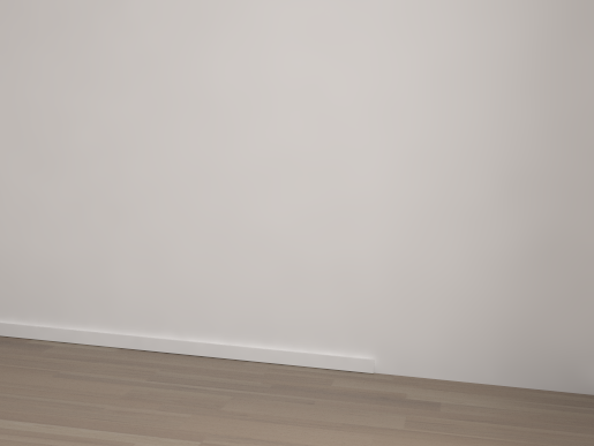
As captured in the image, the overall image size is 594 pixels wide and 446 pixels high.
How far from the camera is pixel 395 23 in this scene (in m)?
4.53

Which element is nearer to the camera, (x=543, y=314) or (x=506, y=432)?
(x=506, y=432)

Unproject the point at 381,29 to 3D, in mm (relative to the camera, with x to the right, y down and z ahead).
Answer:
(375, -864, 4540)

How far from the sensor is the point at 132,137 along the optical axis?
476cm

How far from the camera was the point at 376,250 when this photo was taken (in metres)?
4.61

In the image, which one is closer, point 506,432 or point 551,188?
point 506,432

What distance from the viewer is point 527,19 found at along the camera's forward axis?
4.43 m

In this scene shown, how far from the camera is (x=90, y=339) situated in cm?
485

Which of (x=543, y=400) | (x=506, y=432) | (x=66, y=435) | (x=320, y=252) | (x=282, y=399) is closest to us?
(x=66, y=435)

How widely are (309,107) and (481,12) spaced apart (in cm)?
87

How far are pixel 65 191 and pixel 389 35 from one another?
168cm

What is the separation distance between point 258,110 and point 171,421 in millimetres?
1590

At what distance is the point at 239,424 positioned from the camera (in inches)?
145

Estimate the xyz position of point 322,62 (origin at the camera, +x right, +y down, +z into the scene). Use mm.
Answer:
(114, -722, 4594)

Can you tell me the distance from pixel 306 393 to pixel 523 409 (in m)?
0.89

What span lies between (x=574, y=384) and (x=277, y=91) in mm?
1862

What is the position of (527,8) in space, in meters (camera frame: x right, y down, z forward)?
(1.01, -0.94, 4.43)

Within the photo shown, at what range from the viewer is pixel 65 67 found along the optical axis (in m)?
4.79

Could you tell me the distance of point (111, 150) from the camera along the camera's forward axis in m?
4.79

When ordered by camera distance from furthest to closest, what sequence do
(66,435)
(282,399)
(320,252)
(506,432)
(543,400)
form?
1. (320,252)
2. (543,400)
3. (282,399)
4. (506,432)
5. (66,435)

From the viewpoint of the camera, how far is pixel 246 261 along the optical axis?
4.72m

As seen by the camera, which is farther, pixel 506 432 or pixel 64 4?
pixel 64 4

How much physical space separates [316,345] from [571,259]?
120cm
